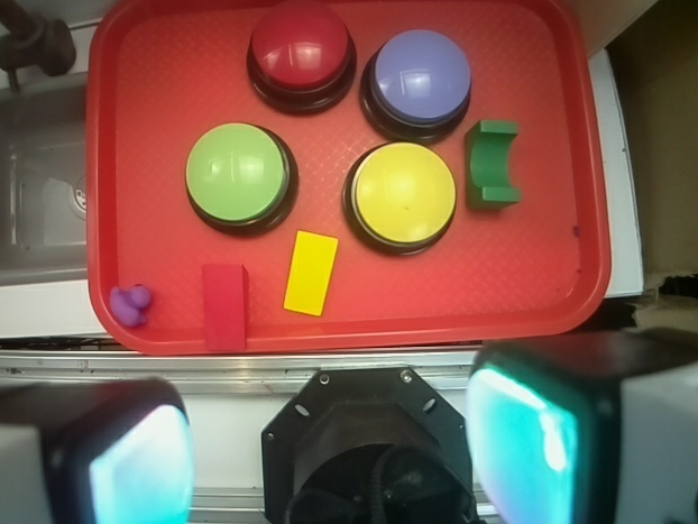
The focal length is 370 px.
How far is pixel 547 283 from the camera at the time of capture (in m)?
0.30

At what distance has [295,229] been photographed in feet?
0.95

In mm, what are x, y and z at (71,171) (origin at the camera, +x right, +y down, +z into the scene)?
(-228, -75, 284)

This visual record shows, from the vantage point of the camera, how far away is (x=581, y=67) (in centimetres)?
30.0

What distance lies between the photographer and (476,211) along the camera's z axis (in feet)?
0.99

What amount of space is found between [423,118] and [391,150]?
36 mm

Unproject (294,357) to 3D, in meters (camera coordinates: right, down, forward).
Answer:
(-0.041, 0.073, 0.279)

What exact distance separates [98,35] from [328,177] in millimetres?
226

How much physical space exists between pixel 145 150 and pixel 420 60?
0.732ft

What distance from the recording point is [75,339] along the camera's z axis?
276mm

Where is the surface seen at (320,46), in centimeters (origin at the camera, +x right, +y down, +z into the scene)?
(-2.0, -15.4, 26.1)

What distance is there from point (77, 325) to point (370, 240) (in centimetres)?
24.2

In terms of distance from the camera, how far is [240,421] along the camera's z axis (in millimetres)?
278

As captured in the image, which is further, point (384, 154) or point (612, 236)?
point (612, 236)

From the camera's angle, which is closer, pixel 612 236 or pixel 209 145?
pixel 209 145

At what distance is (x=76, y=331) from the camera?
276mm

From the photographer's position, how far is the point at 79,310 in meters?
0.28

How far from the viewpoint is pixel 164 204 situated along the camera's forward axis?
0.28 metres

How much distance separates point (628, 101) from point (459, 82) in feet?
0.59

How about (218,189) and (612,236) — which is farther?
(612,236)

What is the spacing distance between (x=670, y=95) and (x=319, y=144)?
29.7cm
